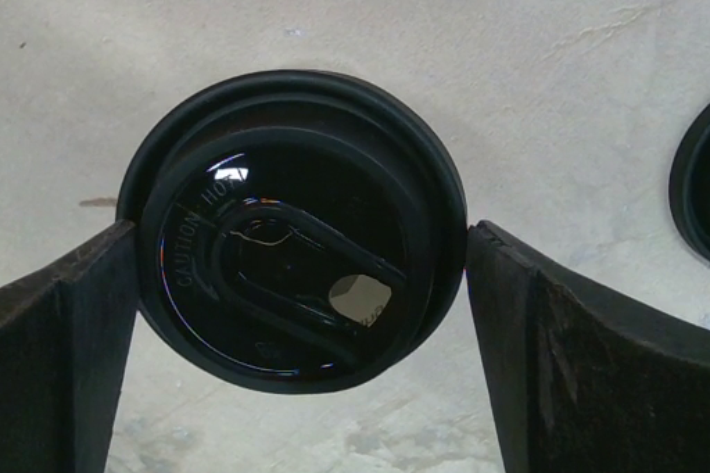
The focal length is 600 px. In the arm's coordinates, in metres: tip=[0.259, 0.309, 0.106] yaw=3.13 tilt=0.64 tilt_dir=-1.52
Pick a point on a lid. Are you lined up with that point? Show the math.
Lid: at (293, 205)
Going straight down, the gripper lands at: (304, 232)
Gap right in the picture ≈ -0.002 m
Gap up in the picture ≈ 0.011 m
Picture right, in the arm's axes = (cos(yaw), sin(yaw)) = (cos(3.13), sin(3.13)) = (-1.000, 0.012)
Picture up, in the arm's axes = (-sin(yaw), cos(yaw)) = (-0.012, -1.000)
Move = gap right × picture right + gap up × picture up = -0.002 × (-1.000, 0.012) + 0.011 × (-0.012, -1.000) = (0.002, -0.011) m
Goal = tip + move = (0.259, 0.309) + (0.002, -0.011) = (0.261, 0.298) m
Distance to move = √(0.002² + (-0.011)²) = 0.011 m
Lined up (within 0.02 m)? 0.011 < 0.02, so yes
